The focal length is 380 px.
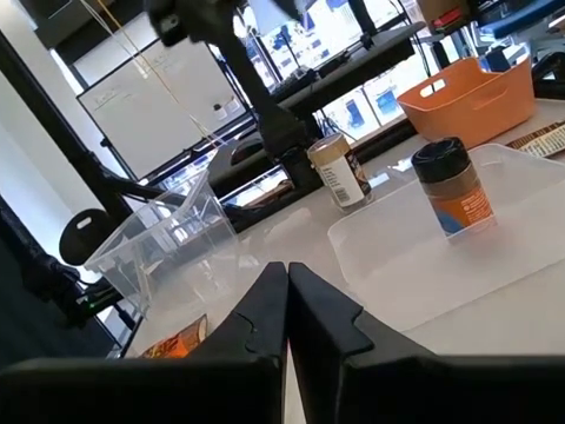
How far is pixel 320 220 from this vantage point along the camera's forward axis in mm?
627

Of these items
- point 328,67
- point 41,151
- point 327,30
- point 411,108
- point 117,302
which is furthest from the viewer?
point 41,151

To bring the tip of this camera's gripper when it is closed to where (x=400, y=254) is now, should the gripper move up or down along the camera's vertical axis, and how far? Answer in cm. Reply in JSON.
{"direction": "down", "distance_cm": 2.9}

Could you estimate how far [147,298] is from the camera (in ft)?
2.03

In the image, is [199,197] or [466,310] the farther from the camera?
[199,197]

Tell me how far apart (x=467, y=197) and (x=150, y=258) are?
0.44m

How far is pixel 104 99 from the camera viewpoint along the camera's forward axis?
3579 mm

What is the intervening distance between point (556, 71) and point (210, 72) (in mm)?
3209

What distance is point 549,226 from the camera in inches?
11.82

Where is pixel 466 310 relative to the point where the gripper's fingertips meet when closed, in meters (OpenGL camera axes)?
(0.147, -0.061, -0.212)

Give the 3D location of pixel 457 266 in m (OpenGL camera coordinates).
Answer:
(0.135, -0.043, -0.308)

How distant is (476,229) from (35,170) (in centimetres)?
386.2

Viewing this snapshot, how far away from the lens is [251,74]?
688 millimetres

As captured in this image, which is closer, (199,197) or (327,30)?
(199,197)

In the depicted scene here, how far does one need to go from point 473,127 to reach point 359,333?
0.55 metres

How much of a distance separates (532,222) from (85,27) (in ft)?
16.49

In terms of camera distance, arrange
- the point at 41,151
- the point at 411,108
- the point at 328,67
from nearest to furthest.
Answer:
1. the point at 411,108
2. the point at 328,67
3. the point at 41,151

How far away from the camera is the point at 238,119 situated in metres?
3.55

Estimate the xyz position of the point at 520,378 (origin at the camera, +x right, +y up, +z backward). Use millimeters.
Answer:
(22, -16, -37)

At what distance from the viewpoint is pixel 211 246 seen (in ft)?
2.04

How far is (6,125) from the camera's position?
3177 millimetres

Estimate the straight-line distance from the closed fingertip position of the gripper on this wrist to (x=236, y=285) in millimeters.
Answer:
485

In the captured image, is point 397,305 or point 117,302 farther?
point 117,302

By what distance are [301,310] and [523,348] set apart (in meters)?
0.26

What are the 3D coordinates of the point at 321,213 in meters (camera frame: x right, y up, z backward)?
(0.065, -0.003, -0.657)

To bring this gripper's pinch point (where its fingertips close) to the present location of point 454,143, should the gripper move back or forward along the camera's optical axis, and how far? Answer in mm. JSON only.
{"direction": "forward", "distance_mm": 227}

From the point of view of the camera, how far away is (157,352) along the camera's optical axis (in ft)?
1.66
